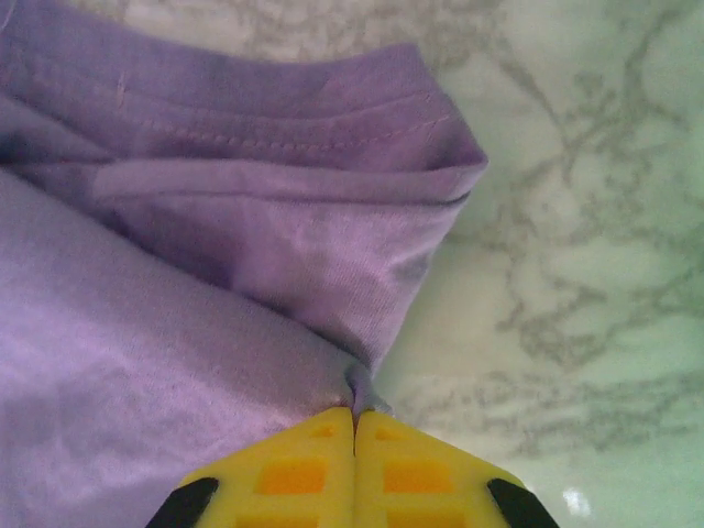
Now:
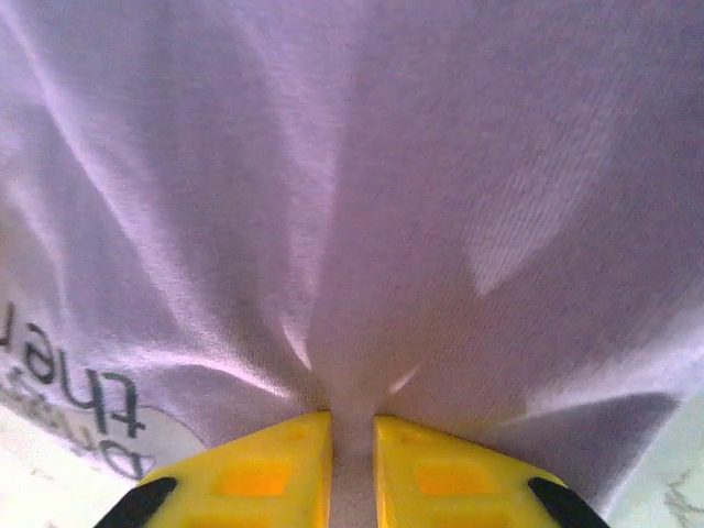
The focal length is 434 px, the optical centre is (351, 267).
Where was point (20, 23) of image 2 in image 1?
out of view
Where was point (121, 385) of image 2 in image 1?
out of view
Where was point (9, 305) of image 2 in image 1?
out of view
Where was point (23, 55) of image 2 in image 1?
out of view
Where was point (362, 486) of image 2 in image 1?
out of view
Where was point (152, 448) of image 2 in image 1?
out of view
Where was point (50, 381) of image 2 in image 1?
out of view
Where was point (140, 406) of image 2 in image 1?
out of view
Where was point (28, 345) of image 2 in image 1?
out of view
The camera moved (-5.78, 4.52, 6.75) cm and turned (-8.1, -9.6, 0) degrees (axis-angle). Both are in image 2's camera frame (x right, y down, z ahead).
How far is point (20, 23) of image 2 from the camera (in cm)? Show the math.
Match in image 1: out of view, so can't triangulate
Depth by eye ≈ 9.9 cm
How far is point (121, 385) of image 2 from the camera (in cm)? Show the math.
Match in image 1: out of view, so can't triangulate
Depth by eye ≈ 12.7 cm
